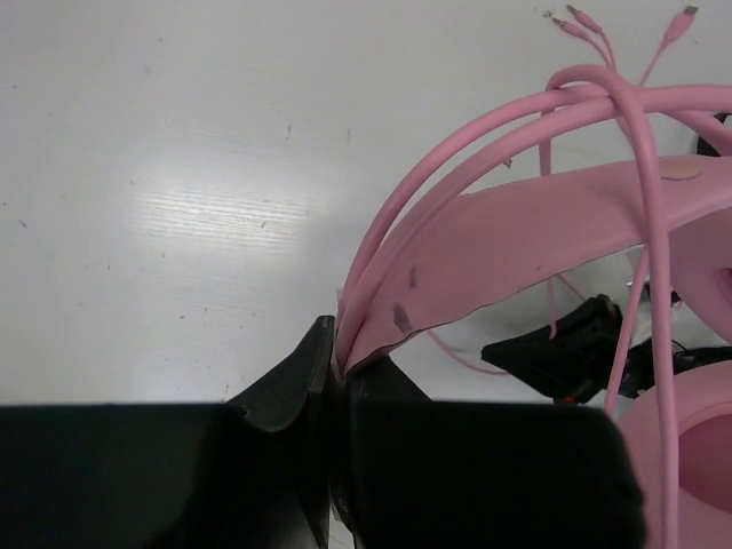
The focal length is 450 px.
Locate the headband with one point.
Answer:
(538,228)

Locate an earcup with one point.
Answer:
[692,446]

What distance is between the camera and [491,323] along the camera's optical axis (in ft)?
1.735

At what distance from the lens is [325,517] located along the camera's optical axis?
97mm

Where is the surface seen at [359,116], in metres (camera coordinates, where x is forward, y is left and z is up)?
(0.487, 0.007, 0.177)

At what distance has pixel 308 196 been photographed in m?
0.489

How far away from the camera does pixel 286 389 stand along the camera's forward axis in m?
0.087

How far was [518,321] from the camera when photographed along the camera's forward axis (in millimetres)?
533

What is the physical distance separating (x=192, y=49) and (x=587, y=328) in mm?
480

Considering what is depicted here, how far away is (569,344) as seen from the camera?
42.6cm

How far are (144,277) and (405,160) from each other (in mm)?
308

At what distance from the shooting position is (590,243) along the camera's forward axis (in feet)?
0.328

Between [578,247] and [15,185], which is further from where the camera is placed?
[15,185]

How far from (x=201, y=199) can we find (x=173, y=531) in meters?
0.484

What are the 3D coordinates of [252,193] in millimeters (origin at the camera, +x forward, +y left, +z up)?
(481, 122, 91)

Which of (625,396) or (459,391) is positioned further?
(459,391)

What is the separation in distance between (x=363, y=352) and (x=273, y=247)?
1.314 ft

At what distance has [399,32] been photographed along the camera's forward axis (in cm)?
48.4

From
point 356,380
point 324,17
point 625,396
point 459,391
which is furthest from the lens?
point 459,391
